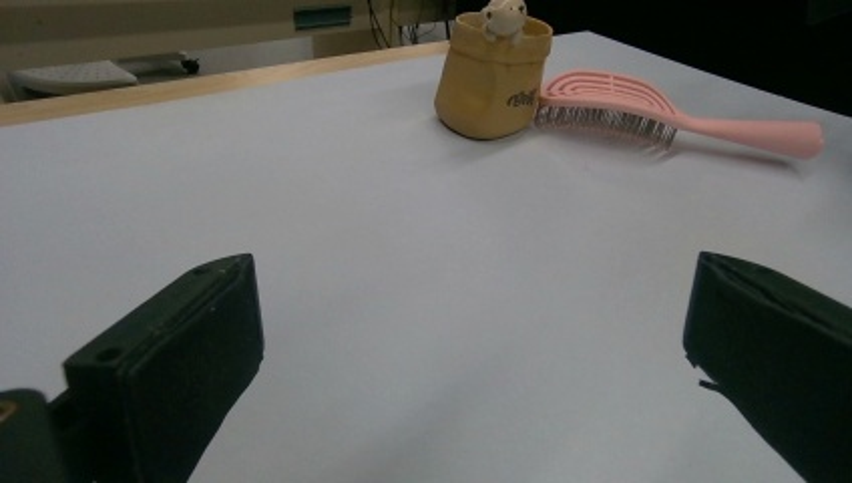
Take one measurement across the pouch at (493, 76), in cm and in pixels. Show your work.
Actual size ≈ 7.5 cm
Endpoints: (444, 65), (540, 87)
Size in the image = √((540 − 444)² + (87 − 65)²) = 98 px
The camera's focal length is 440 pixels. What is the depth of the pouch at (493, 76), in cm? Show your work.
Distance from the camera = focal length × actual size ÷ size in the image = 440 × 7.5 ÷ 98 = 33.7 cm
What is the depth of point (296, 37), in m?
1.450
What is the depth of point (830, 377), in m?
0.061
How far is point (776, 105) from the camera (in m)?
0.482
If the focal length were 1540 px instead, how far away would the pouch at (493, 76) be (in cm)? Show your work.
Distance from the camera = focal length × actual size ÷ size in the image = 1540 × 7.5 ÷ 98 = 117.9 cm
